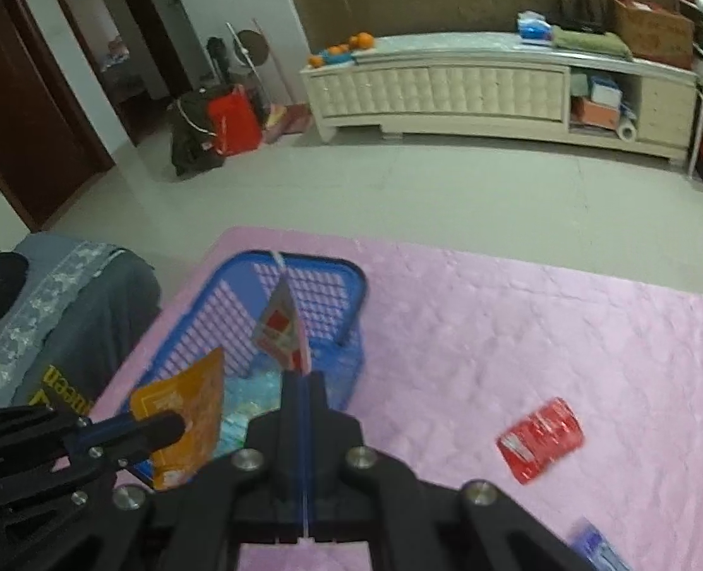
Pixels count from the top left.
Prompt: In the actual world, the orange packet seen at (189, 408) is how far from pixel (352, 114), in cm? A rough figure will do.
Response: around 167 centimeters

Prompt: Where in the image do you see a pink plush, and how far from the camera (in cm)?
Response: not in the image

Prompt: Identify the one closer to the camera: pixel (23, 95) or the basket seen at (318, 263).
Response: the basket seen at (318, 263)

